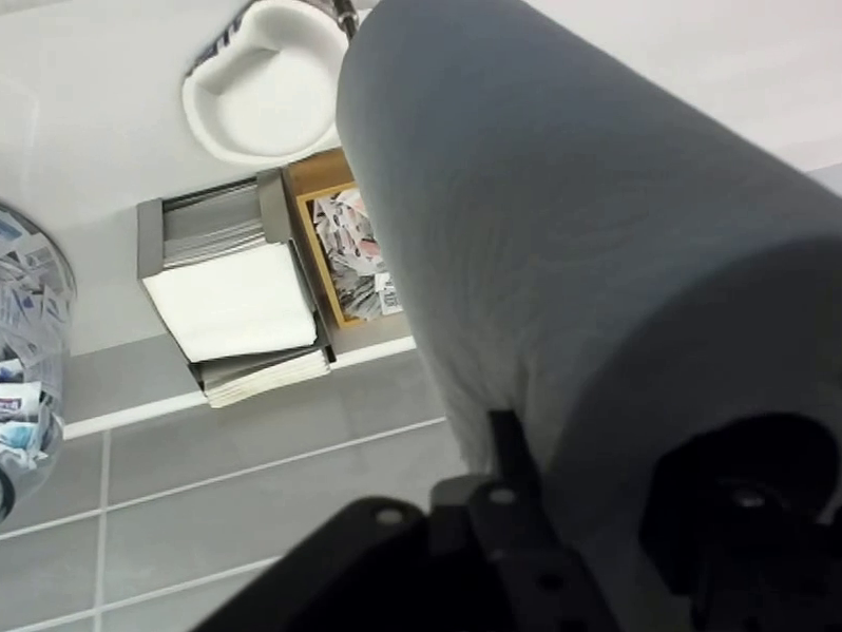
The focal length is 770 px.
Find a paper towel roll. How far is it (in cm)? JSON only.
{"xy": [654, 293], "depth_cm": 12.3}
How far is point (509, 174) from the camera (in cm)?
16.6
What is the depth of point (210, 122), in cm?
66.5
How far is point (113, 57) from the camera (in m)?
0.631
